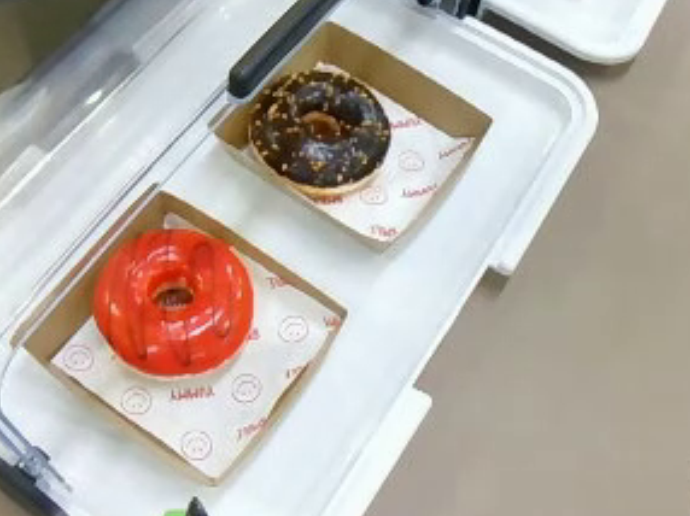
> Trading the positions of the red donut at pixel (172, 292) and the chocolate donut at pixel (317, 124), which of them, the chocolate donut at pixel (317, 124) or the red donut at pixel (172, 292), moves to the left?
the chocolate donut
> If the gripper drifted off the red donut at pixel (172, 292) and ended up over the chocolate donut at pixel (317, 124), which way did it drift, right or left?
right
